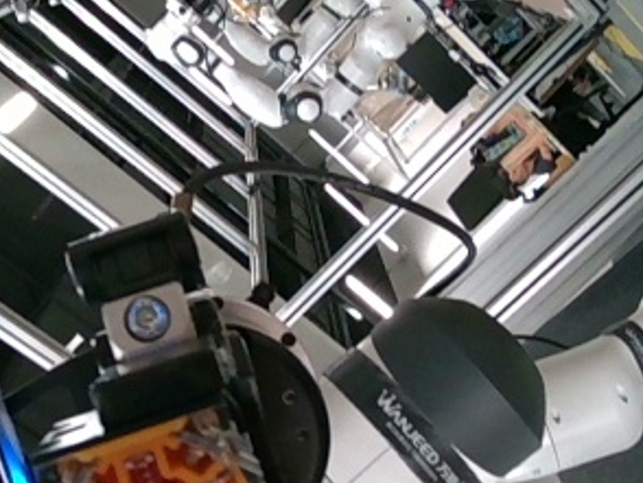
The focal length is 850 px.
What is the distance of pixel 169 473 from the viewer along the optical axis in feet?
0.441

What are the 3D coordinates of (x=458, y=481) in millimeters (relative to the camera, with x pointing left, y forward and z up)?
(-63, 391, -111)

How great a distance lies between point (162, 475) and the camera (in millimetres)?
134

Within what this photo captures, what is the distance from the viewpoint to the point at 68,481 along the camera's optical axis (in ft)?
0.441

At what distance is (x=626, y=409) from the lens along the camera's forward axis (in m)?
0.768

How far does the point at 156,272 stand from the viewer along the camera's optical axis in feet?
0.559

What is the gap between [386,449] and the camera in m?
0.391

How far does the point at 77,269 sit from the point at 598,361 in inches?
27.41

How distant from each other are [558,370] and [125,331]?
0.689 metres

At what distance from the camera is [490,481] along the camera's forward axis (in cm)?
39.8

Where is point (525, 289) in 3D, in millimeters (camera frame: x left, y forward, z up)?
(-362, 1511, -86)

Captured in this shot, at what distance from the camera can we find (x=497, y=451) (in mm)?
386

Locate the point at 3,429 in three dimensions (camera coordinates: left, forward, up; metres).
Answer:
(0.098, 0.257, -0.058)

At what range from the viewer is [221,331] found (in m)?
0.172
